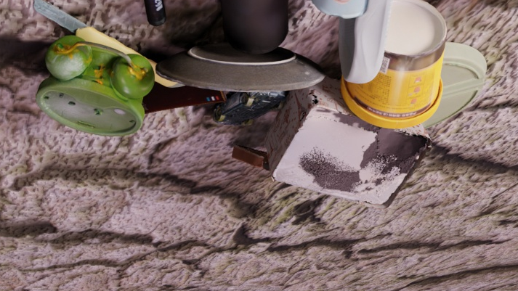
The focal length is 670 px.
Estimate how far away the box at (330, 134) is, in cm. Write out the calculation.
Endpoints: (232, 155), (429, 138)
True size ≈ 26.6 cm
Size in the image = sqrt((429 - 232)^2 + (155 - 138)^2) = 198 px
Depth = focal length * true size / size in the image = 670 * 26.6 / 198 = 90.0 cm
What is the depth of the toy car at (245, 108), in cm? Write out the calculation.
Endpoints: (215, 108), (278, 107)
True size ≈ 8.2 cm
Size in the image = sqrt((278 - 215)^2 + (108 - 107)^2) = 63 px
Depth = focal length * true size / size in the image = 670 * 8.2 / 63 = 87.2 cm
